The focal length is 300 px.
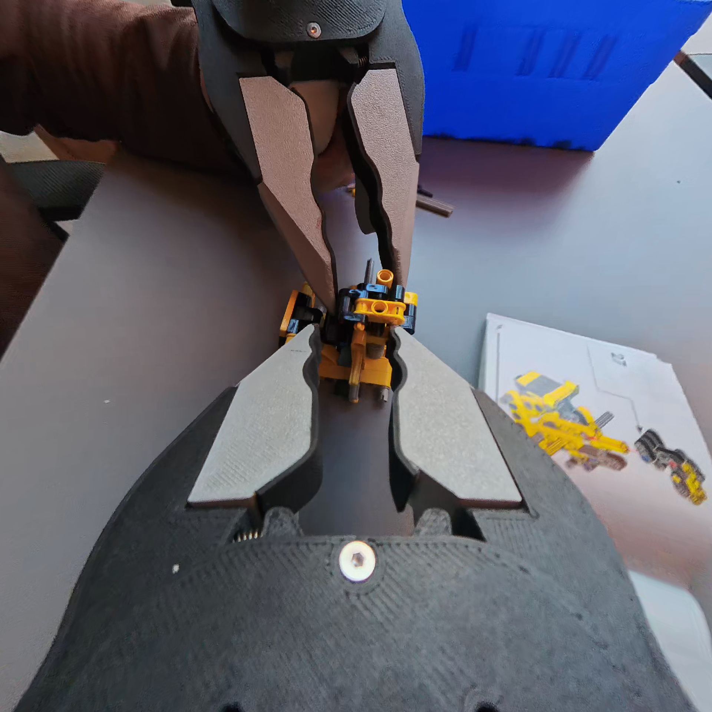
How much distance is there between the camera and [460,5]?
19.6 centimetres

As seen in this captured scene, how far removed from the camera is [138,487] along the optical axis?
0.065 meters

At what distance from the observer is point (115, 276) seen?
0.704 feet

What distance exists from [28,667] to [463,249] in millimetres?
313

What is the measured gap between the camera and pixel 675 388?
160 mm

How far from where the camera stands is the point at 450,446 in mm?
75

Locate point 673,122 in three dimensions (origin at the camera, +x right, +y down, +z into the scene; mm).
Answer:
(300, -221, 282)

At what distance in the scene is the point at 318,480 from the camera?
0.076 meters

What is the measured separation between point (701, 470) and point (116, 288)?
1.132 feet

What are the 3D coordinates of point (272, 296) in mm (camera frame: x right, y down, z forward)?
(-57, -41, 205)

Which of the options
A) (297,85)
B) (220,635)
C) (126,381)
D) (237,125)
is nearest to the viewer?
(220,635)

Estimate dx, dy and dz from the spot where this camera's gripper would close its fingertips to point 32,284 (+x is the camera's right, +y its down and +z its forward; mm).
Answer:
(-251, -42, 79)

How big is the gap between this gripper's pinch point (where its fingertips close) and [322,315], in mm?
20

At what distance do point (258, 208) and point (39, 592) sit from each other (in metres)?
0.258

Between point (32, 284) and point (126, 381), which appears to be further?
point (32, 284)

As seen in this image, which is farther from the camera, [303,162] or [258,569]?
[303,162]

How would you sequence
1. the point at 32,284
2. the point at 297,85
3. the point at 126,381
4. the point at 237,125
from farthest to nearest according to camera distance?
the point at 32,284 → the point at 126,381 → the point at 297,85 → the point at 237,125

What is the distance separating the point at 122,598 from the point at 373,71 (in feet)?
0.627

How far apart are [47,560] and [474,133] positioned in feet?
1.341

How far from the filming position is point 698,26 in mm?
185

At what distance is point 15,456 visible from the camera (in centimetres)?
16.1

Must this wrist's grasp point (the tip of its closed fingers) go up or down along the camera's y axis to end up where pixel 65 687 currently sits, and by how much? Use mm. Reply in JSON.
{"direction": "down", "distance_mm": 59}

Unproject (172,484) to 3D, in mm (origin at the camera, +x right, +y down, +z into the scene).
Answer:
(-40, 28, 65)

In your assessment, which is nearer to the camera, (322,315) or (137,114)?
(322,315)

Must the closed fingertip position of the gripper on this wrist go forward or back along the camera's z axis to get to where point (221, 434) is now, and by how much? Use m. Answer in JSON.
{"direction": "back", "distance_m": 0.075}

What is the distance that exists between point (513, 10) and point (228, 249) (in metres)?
0.247

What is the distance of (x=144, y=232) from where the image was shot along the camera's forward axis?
0.234 m
